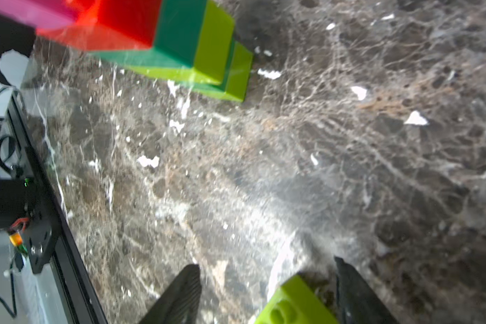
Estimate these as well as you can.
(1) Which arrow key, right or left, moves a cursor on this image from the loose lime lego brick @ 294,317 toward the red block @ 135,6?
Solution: left
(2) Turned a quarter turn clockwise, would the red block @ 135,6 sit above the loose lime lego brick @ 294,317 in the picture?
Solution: yes
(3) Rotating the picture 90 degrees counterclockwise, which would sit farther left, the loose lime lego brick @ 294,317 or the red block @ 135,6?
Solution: the red block
